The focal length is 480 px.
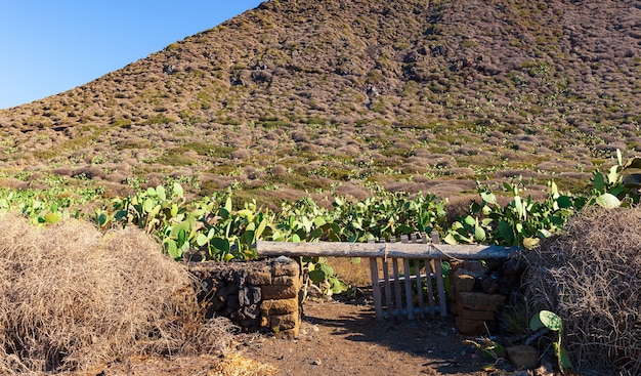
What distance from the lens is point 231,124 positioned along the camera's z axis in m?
37.9

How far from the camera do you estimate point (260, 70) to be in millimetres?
47844

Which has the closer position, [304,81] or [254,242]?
[254,242]

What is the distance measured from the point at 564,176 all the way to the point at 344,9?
44.6 m

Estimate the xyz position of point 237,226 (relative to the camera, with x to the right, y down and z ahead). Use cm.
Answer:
(-115, 53, 655)

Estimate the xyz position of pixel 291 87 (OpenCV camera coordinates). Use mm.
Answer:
(-2783, -9569, 45438)

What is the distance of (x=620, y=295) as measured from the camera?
3.96 meters

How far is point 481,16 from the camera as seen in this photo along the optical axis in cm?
5491

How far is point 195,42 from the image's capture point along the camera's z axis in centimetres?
5384

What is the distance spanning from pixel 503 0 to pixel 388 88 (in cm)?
2291

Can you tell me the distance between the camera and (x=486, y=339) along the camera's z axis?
434cm

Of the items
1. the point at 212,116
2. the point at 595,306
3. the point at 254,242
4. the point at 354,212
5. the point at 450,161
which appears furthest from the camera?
the point at 212,116

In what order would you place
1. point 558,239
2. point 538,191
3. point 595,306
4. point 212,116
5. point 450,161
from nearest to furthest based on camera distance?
point 595,306 → point 558,239 → point 538,191 → point 450,161 → point 212,116

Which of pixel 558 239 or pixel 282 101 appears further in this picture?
pixel 282 101

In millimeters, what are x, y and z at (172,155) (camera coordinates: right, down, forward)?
(-9097, -2015, 29297)

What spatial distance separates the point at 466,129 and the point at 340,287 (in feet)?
105

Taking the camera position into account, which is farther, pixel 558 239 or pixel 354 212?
pixel 354 212

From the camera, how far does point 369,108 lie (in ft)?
139

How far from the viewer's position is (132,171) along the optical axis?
81.4 feet

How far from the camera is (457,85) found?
45062 millimetres

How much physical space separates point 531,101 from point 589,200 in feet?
129

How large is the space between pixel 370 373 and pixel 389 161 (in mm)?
24175

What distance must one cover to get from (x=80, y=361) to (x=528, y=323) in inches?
163
